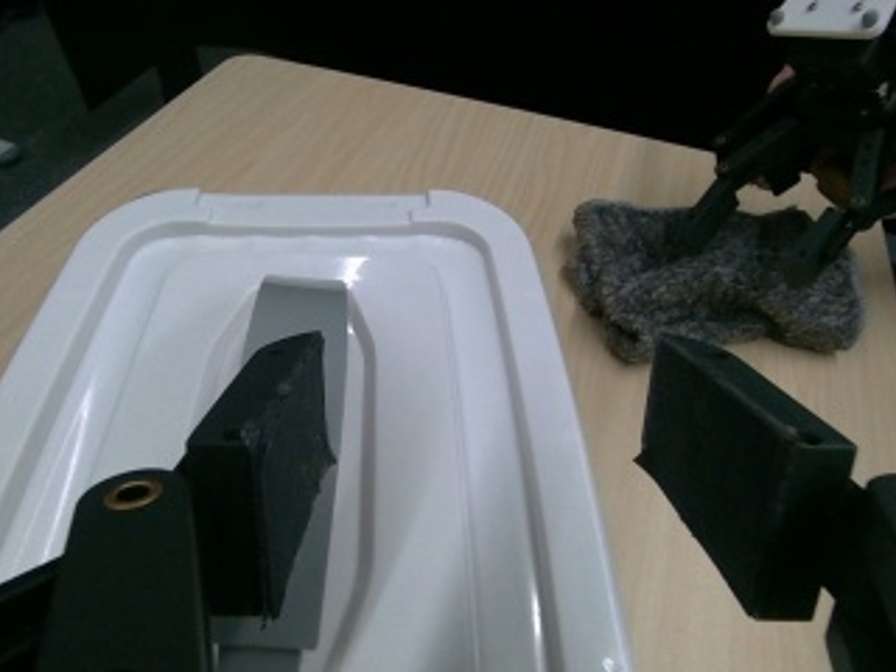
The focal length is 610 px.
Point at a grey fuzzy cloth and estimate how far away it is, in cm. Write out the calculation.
Pixel: (715, 298)
Edge pixels: (569, 279), (857, 292)
Size in pixels = sqrt((857 - 569)^2 + (292 - 279)^2) = 288 px
Real size ≈ 17.0 cm
Depth = focal length * real size / size in pixels = 610 * 17.0 / 288 = 36.0 cm
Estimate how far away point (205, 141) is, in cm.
50.4
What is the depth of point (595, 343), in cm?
37.5
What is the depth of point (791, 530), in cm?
7.0
